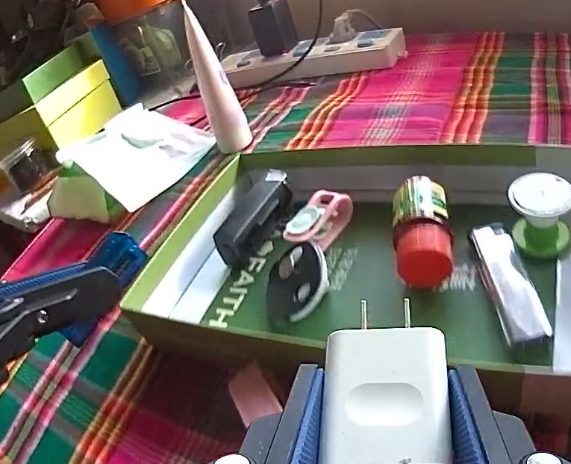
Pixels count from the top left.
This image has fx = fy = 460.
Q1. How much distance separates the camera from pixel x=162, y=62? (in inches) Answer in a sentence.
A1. It's roughly 27.2 in from the lens.

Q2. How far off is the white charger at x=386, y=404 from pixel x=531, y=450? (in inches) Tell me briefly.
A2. Best guess: 1.5 in.

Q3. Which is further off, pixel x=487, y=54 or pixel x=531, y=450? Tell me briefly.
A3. Pixel x=487, y=54, by depth.

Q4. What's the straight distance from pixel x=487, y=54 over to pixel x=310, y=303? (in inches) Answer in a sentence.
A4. I'd say 14.5 in.

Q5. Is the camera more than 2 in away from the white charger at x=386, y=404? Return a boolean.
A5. true

